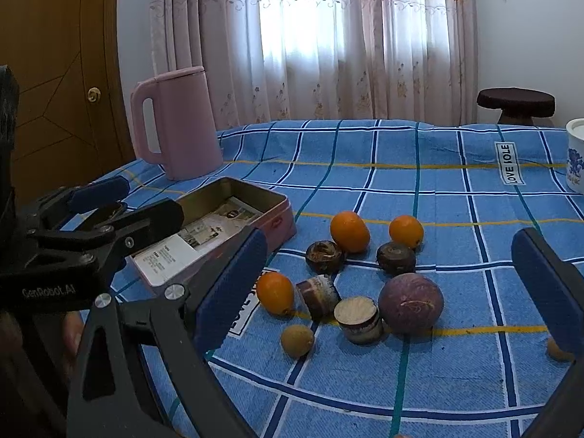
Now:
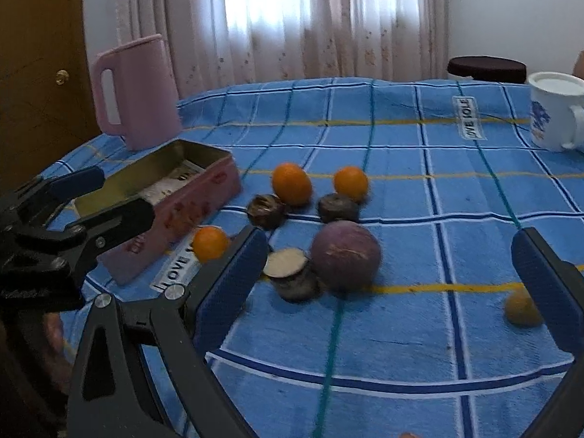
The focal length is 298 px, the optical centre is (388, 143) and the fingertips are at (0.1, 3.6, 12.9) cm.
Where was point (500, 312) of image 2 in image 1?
[543, 349]
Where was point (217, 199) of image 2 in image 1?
[274, 242]
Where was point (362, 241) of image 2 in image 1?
[430, 293]
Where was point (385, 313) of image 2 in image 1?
[445, 353]
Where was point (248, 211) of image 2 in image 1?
[307, 256]
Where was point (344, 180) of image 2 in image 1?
[401, 229]
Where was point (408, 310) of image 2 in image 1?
[466, 349]
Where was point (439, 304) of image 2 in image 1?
[492, 344]
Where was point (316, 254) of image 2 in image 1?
[387, 304]
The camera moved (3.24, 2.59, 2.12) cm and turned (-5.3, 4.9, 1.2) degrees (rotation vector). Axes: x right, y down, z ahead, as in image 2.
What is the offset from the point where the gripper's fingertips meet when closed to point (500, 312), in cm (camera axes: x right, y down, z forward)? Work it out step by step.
In image 1: (543, 349)
Lens distortion: too large to triangulate
Depth ≈ 16.7 cm
Right of the camera ≈ 7.6 cm
Down from the camera ≈ 11.4 cm
Offset = (right, down, depth) − fingertips = (7.6, 11.4, 16.7) − (0.1, 3.6, 12.9) = (7.5, 7.8, 3.8) cm
Between the fingers? no
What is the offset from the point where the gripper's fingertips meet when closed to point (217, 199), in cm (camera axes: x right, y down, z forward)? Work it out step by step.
In image 1: (274, 242)
Lens distortion: too large to triangulate
Depth ≈ 28.7 cm
Right of the camera ≈ -18.9 cm
Down from the camera ≈ 6.3 cm
Offset = (right, down, depth) − fingertips = (-18.9, 6.3, 28.7) − (0.1, 3.6, 12.9) = (-19.0, 2.7, 15.8) cm
Between the fingers? no
